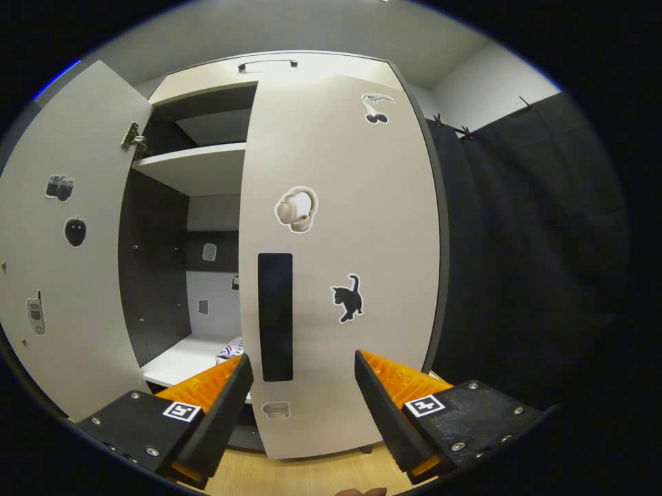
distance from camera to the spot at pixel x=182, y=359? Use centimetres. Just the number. 32.8
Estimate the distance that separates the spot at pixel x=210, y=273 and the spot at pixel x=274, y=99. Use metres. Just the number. 0.485
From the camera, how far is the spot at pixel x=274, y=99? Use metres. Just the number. 0.220
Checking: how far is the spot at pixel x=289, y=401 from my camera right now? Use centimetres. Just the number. 19.4
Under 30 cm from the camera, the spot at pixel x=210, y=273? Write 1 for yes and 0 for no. 0
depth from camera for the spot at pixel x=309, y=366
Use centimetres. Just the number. 20.1
